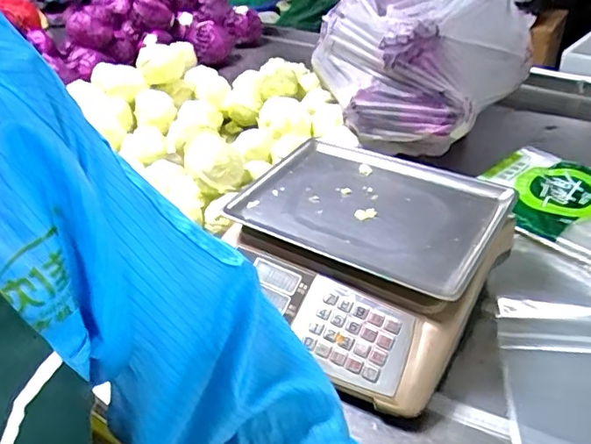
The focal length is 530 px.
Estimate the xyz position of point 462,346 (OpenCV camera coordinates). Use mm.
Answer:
(213, 158, 680)

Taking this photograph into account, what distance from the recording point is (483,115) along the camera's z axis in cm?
109.1

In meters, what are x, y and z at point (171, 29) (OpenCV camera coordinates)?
(-0.372, -0.577, 1.601)

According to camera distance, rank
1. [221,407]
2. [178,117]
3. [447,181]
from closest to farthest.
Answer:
[221,407] → [447,181] → [178,117]

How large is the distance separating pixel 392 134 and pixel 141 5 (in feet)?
3.23

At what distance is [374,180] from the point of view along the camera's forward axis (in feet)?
2.62

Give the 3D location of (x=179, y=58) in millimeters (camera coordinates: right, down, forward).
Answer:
(-283, -398, 1301)

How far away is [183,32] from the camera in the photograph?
1572mm

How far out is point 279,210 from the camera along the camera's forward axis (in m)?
0.74

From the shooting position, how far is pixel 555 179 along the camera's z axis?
2.795 ft

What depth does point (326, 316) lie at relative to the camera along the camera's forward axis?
2.119 feet

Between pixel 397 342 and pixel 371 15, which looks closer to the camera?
pixel 397 342

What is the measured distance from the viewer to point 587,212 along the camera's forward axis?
80.3 cm

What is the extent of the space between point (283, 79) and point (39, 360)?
100.3 centimetres

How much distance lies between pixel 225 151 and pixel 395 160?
265mm

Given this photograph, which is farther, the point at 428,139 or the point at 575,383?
the point at 428,139

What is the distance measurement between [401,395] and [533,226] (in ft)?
1.19

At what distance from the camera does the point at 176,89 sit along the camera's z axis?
46.97 inches

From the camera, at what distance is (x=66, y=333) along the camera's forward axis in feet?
0.80

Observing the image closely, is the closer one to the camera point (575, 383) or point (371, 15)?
point (575, 383)

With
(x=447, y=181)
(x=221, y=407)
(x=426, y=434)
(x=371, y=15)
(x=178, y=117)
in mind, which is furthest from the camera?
(x=178, y=117)

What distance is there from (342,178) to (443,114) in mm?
203

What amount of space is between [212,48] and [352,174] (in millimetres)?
885
